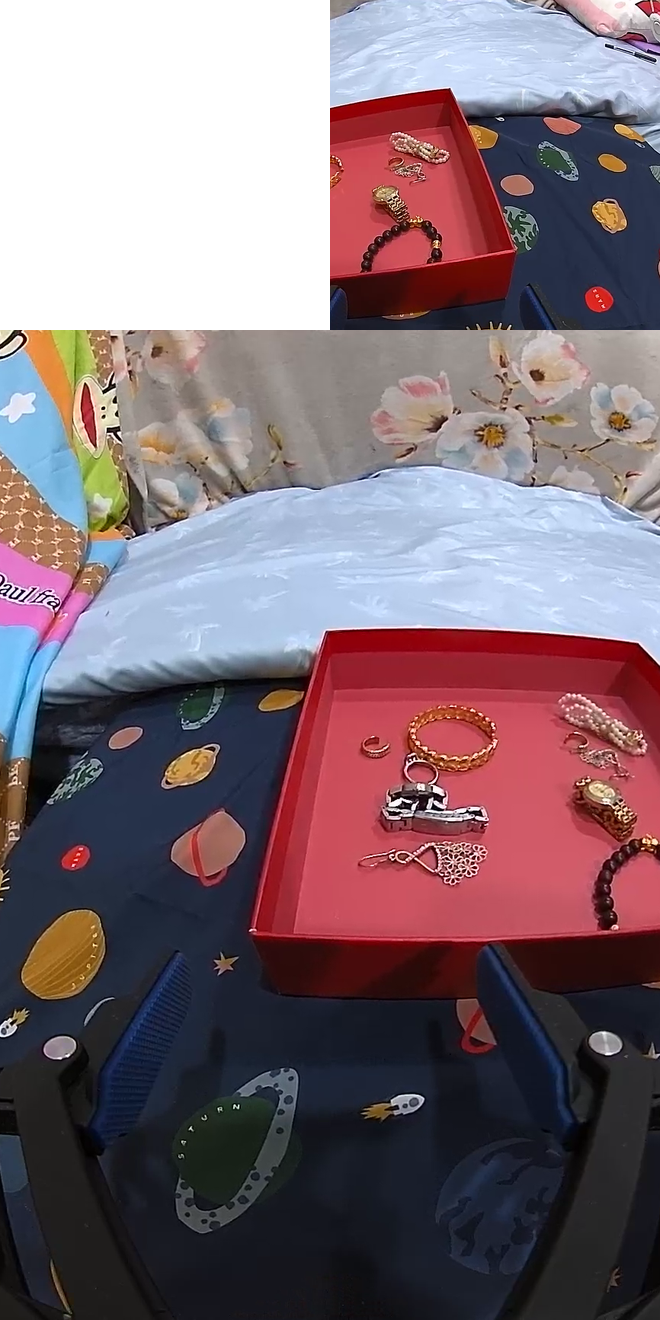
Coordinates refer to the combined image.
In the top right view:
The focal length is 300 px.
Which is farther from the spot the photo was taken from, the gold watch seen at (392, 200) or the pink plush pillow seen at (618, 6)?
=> The pink plush pillow.
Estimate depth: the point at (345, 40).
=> 68.6 centimeters.
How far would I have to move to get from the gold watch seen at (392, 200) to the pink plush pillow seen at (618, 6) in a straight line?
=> 88.5 centimeters.
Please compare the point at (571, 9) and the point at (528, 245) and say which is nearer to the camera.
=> The point at (528, 245).
